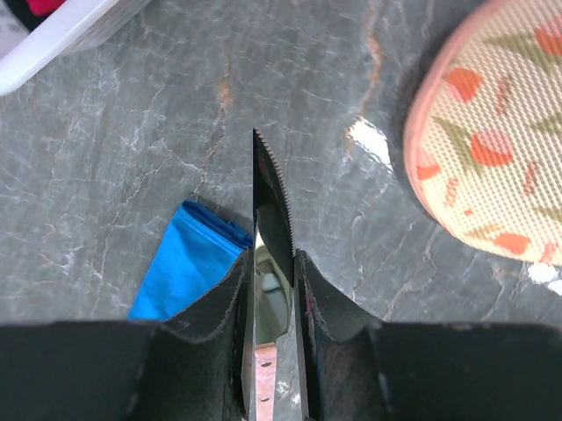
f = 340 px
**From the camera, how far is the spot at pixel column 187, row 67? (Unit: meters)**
The camera is separated from the spot at pixel column 187, row 67 by 0.256m.

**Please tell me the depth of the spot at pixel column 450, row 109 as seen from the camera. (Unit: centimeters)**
The depth of the spot at pixel column 450, row 109 is 21.4cm.

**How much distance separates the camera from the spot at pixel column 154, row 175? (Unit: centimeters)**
Looking through the camera, the spot at pixel column 154, row 175 is about 28.0cm away.

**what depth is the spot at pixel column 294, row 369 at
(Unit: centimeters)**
Seen from the camera, the spot at pixel column 294, row 369 lies at a depth of 31.7cm.

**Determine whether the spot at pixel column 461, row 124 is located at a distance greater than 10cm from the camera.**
Yes

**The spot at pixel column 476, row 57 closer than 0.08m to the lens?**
No

